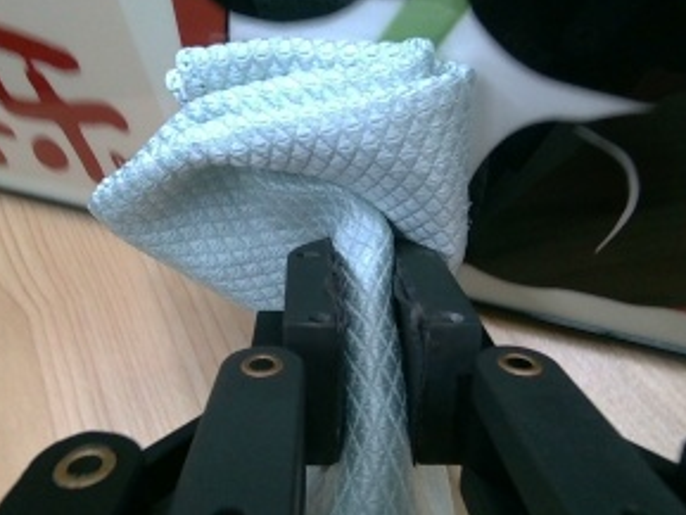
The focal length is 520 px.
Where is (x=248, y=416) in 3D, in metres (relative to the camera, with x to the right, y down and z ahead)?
(-0.011, 0.019, 0.060)

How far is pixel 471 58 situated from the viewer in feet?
0.265

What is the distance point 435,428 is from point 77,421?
10.8 centimetres

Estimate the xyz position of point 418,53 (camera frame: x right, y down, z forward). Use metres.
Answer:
(0.011, -0.030, 0.076)

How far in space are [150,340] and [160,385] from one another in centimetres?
1.4

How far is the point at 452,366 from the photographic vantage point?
0.075 meters

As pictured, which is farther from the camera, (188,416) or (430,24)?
(188,416)

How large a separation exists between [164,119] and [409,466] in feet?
0.294

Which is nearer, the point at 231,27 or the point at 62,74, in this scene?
the point at 231,27

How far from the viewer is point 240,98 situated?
8.4cm

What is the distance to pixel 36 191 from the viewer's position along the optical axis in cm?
16.7

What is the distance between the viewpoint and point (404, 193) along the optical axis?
8.8cm

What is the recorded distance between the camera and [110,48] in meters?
0.107

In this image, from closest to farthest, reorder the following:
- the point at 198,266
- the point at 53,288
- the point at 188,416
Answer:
the point at 198,266, the point at 188,416, the point at 53,288

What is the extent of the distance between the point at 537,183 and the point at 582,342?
47mm

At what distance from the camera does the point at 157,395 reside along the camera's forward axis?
0.448 ft

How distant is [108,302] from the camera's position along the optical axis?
153mm
